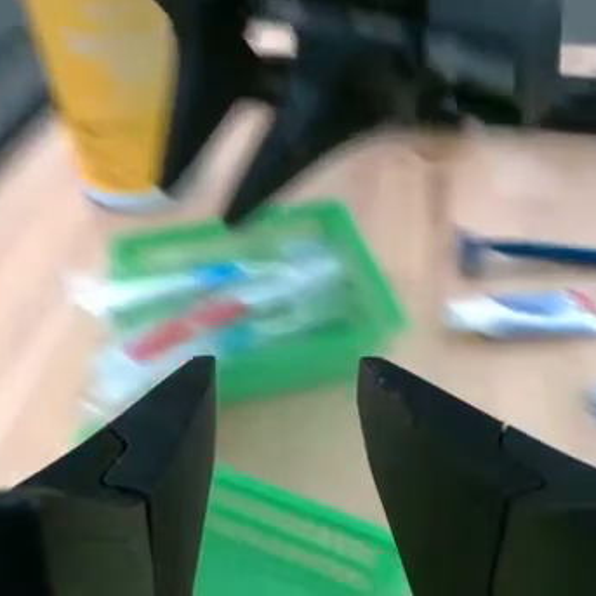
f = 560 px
Query: Should the gripper head left in the camera's view if it wants to get sideways closer to the toothpaste tube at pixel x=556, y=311?
[A] yes
[B] no
Result: B
Query: If this photo were rotated 180 degrees, which side would the yellow bin at pixel x=101, y=30 be on, left or right?
[A] left
[B] right
Result: B
